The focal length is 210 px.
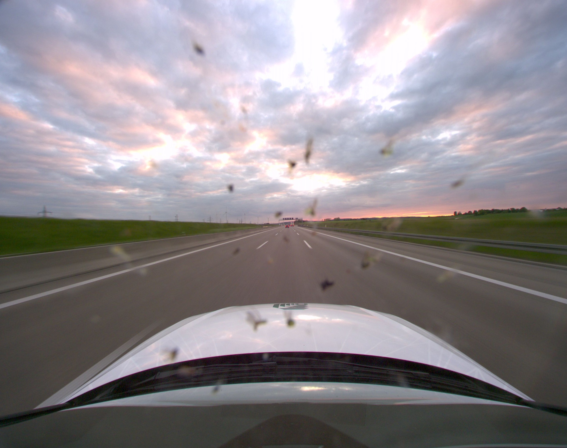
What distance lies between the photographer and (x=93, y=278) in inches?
249

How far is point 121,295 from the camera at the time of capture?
15.5 feet

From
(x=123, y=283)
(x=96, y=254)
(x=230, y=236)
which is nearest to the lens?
(x=123, y=283)

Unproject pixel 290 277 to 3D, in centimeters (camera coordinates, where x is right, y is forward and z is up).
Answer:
(8, 600, -152)

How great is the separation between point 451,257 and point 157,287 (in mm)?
10894

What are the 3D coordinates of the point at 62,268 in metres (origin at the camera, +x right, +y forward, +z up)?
(-6.89, 6.50, -1.39)

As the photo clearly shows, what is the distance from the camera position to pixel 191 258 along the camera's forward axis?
32.4 feet

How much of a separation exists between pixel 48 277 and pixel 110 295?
3.18 m

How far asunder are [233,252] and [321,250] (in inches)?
198

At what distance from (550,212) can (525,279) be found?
28.3 feet

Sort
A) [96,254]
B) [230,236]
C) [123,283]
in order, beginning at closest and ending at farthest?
[123,283]
[96,254]
[230,236]

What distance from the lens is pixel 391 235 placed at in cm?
1917

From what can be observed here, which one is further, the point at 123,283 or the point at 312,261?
the point at 312,261

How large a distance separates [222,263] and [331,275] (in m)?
4.52

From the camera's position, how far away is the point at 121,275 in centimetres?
667

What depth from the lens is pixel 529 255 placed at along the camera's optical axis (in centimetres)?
828

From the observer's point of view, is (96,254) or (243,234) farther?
(243,234)

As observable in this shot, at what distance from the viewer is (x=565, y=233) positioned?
29.9 feet

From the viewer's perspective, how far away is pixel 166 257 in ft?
34.5

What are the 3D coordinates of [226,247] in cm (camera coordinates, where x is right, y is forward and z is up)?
(-414, 1434, -169)

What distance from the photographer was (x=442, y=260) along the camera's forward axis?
8.27 meters

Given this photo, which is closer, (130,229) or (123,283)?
(123,283)

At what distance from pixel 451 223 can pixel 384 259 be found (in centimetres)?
1106
